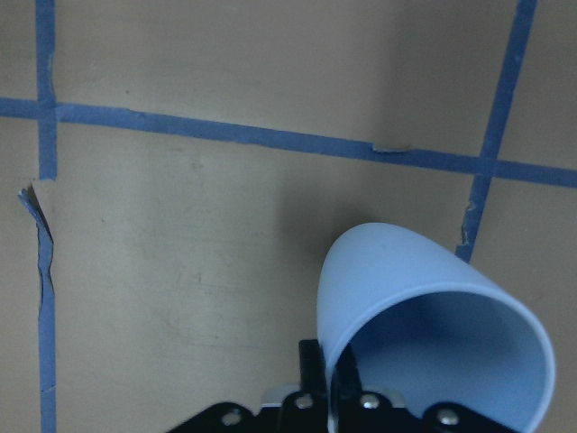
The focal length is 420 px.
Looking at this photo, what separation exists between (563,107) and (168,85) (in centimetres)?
21.1

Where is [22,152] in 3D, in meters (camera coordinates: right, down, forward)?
(-0.146, -0.036, 0.227)

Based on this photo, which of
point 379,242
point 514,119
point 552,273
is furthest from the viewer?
point 552,273

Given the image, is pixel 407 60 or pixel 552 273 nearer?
pixel 407 60

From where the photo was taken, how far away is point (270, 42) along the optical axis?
21.4 cm

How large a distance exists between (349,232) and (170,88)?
12.3 centimetres

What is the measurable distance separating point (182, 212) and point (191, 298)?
53 mm

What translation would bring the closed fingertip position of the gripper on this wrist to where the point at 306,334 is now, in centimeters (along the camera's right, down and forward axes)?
(-0.3, 1.4, 9.6)

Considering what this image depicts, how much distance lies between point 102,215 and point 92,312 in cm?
6.2

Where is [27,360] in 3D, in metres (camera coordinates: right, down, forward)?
(-0.164, 0.088, 0.259)

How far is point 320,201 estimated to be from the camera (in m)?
0.235

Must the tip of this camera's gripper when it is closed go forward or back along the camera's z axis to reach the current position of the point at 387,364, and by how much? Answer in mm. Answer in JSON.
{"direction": "forward", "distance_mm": 47}

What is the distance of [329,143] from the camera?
0.227 metres

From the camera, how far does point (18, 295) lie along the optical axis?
9.75 inches

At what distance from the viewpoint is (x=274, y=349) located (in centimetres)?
25.9

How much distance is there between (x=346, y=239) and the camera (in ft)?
0.750

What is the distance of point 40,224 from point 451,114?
236 millimetres

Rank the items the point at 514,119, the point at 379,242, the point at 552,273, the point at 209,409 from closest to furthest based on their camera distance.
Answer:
the point at 209,409, the point at 379,242, the point at 514,119, the point at 552,273

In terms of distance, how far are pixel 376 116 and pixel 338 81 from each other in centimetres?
2.7

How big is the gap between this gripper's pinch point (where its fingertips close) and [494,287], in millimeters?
76

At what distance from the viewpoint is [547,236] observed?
24.2cm

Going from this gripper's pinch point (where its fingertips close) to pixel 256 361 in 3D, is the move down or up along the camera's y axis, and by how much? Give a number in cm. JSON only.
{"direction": "down", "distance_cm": 3.2}

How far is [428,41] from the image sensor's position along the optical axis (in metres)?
0.214

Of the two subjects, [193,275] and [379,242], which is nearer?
[379,242]

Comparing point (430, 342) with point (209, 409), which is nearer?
point (209, 409)

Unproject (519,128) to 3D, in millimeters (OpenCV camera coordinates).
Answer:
(124, -48, 226)

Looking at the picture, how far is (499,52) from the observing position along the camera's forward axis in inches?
8.50
